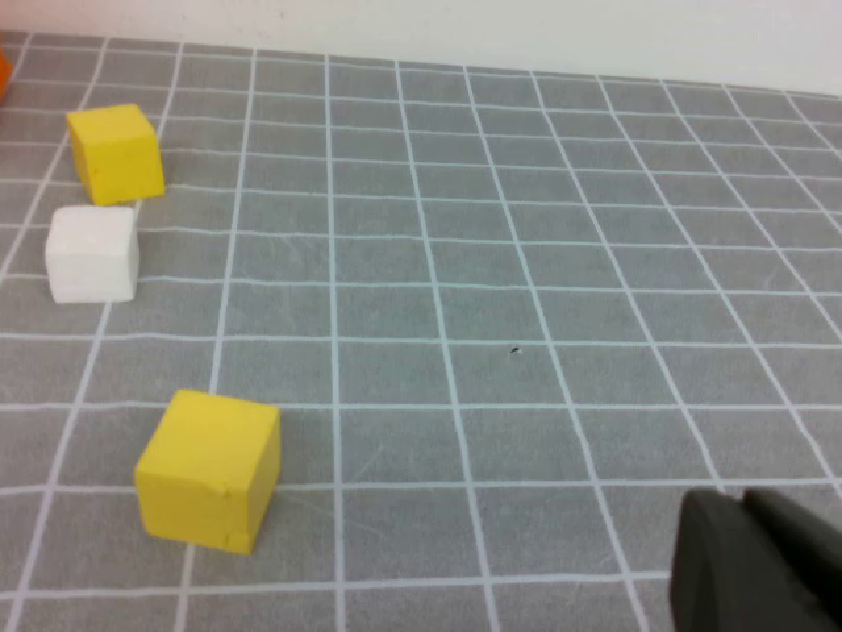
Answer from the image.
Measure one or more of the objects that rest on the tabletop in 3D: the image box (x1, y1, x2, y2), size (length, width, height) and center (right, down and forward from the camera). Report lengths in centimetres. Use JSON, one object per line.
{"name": "yellow cube", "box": [134, 390, 280, 554], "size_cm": [3.7, 3.4, 3.5], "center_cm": [-6.7, 5.3, 26.1]}

